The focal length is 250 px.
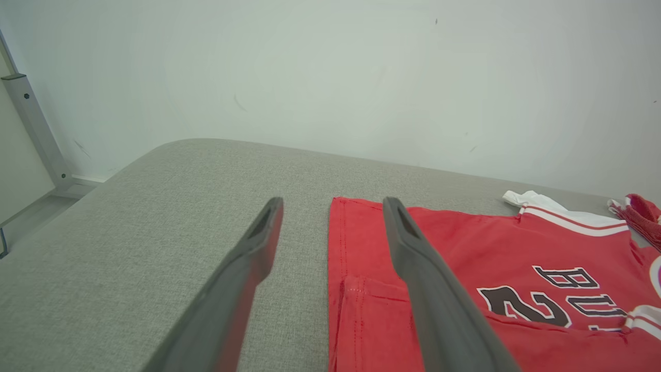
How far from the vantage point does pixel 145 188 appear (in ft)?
0.995

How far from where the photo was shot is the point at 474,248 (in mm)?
255

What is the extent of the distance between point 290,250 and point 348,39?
0.433 metres

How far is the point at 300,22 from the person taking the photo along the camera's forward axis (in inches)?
18.98

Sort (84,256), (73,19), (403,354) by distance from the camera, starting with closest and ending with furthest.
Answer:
(403,354) < (84,256) < (73,19)

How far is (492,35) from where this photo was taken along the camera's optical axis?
0.476 m

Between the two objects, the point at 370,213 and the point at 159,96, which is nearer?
the point at 370,213

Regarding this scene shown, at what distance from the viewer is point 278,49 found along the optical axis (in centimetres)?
50.8

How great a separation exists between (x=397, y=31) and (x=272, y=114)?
0.312 meters

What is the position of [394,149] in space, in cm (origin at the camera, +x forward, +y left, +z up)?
(60.3, -16.0, 6.8)

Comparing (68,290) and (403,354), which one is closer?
(403,354)

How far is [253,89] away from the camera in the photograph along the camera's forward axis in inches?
21.63

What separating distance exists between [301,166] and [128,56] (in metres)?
0.486

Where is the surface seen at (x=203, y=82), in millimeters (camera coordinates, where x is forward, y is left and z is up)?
(546, 272, 209)

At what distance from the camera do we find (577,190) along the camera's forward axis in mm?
634

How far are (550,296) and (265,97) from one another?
0.562 metres

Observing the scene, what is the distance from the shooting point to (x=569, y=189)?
2.080 ft

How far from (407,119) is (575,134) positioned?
15.91 inches

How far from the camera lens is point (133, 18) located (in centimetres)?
48.9

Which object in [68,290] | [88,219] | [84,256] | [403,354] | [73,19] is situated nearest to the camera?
[403,354]

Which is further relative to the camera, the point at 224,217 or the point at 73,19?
the point at 73,19

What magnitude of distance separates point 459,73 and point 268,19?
1.315 ft

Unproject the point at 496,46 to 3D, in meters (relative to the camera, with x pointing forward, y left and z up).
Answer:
(0.484, -0.334, 0.261)
